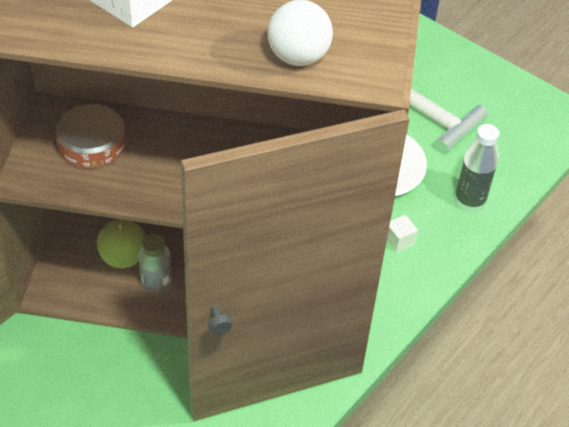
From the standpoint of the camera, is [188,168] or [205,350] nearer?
[188,168]

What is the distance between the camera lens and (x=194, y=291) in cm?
122.4

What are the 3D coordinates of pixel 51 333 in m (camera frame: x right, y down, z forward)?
(-0.319, 0.164, 1.523)

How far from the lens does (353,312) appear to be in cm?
137.5

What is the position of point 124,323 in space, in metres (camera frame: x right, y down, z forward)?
(-0.219, 0.151, 1.530)

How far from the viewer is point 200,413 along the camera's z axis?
4.702 ft

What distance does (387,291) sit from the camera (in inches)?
62.75

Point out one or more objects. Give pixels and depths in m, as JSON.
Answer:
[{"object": "cube", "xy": [402, 233], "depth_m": 1.621}, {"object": "can", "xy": [90, 135], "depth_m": 1.373}]

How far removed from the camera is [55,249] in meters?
1.60

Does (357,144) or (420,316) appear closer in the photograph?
(357,144)

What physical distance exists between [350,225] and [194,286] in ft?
0.61

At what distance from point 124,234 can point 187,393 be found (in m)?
0.24

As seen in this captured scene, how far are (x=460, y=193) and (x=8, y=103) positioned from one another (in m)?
0.69

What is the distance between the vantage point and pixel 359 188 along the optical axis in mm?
1186

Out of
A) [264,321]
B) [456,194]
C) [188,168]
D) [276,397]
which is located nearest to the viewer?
[188,168]

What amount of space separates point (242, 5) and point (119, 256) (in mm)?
469

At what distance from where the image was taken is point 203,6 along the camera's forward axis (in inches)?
48.07

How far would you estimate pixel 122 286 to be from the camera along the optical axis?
5.148 ft
